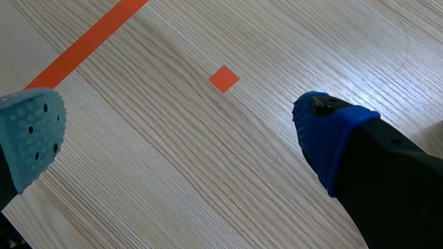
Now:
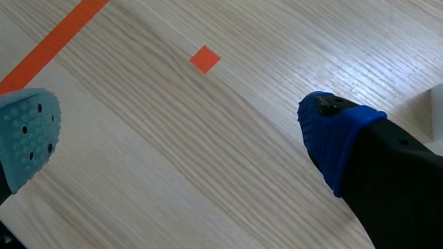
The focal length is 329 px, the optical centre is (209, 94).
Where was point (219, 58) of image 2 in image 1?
[238, 78]
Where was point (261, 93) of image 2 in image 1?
[277, 115]
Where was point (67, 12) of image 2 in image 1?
[90, 25]
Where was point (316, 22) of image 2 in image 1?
[334, 47]
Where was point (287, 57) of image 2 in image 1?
[304, 81]
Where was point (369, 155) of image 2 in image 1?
on the gripper
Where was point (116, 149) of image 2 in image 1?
[133, 163]
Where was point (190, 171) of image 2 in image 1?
[205, 189]
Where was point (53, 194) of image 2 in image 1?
[68, 205]
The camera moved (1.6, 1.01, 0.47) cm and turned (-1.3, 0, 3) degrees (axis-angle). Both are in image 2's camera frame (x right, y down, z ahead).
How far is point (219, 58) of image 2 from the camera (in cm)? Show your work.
In image 1: (238, 78)
Lens distortion: small
Without the rotation = (238, 78) rotated by (1.3, 0, -3) degrees = (237, 69)
Parallax in x = 237 - 219 = 18 px
Pixels from centre = 237 - 209 = 28 px
Depth = (focal length * move right - pixels from centre * move ahead) / parallax = (329 * 1.6 - 28 * 0.47) / 18 = (526.4 - 13.16) / 18 = 513.24 / 18 = 28.5 cm
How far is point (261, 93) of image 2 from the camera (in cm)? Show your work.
In image 1: (277, 115)
Lens distortion: small
Without the rotation = (277, 115) rotated by (1.3, 0, -3) degrees = (278, 104)
Parallax in x = 278 - 261 = 17 px
Pixels from centre = 278 - 209 = 69 px
Depth = (focal length * move right - pixels from centre * move ahead) / parallax = (329 * 1.6 - 69 * 0.47) / 17 = (526.4 - 32.43) / 17 = 493.97 / 17 = 29.1 cm
